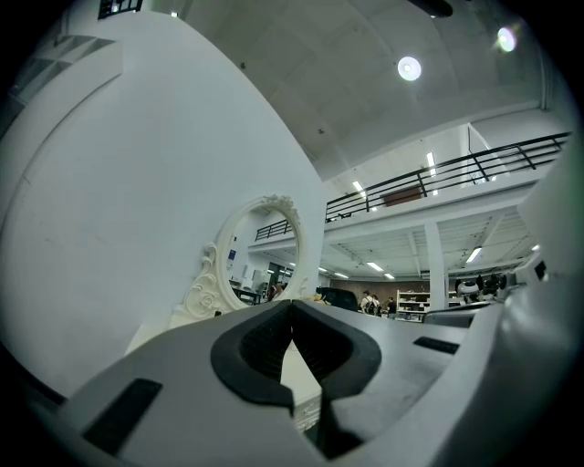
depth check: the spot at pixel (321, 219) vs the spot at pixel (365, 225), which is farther spot at pixel (365, 225)
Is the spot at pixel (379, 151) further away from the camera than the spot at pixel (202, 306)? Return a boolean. True
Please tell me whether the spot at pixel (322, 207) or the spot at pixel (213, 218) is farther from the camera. spot at pixel (322, 207)
